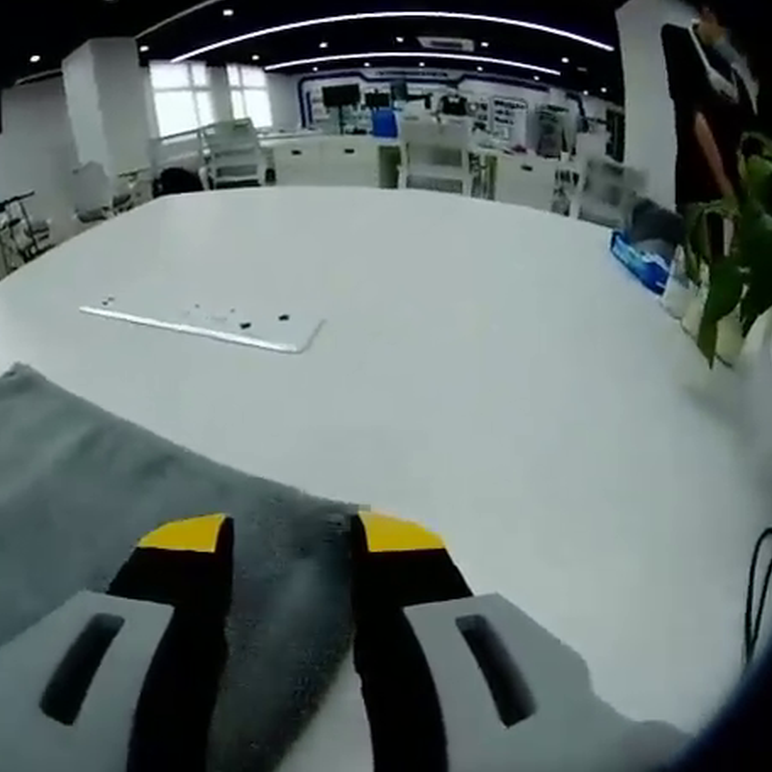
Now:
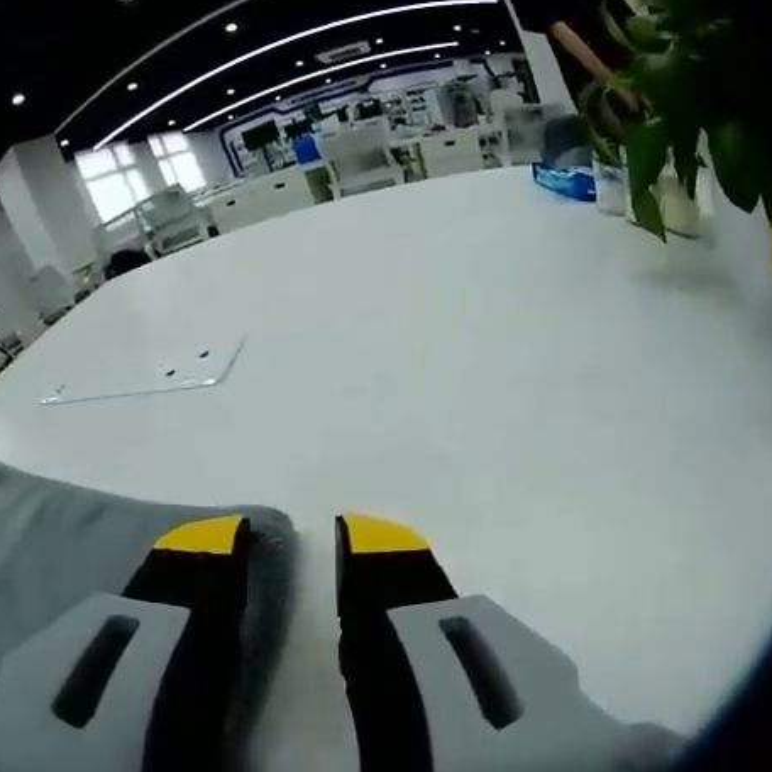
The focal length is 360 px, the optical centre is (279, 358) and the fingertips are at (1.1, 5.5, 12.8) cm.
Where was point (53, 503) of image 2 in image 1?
[98, 436]
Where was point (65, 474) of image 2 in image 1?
[112, 405]
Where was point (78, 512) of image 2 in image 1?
[136, 456]
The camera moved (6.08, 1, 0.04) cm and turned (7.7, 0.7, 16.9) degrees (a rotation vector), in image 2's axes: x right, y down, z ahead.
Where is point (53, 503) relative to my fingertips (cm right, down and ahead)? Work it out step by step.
In image 1: (98, 436)
Lens distortion: too large to triangulate
Depth: about 20.8 cm
Right of the camera: about -16.5 cm
Down from the camera: about 10.6 cm
Offset = (right, down, depth) - fingertips = (-16.5, 10.6, 20.8) - (1.1, 5.5, 12.8) = (-17.6, 5.1, 8.0) cm
Would closing now pinch that exact spot? no
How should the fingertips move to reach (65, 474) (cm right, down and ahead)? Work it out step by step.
In image 1: (112, 405)
Lens distortion: too large to triangulate
Depth: about 24.0 cm
Right of the camera: about -17.2 cm
Down from the camera: about 9.3 cm
Offset = (right, down, depth) - fingertips = (-17.2, 9.3, 24.0) - (1.1, 5.5, 12.8) = (-18.3, 3.8, 11.2) cm
Would closing now pinch that exact spot? no
